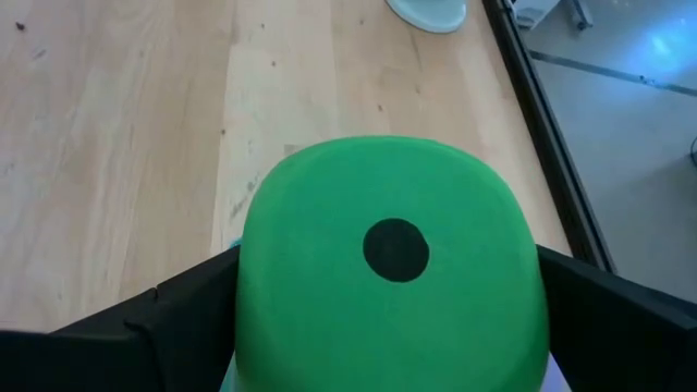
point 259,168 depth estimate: 25 cm
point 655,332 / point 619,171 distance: 196 cm
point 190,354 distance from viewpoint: 7 cm
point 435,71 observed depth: 34 cm
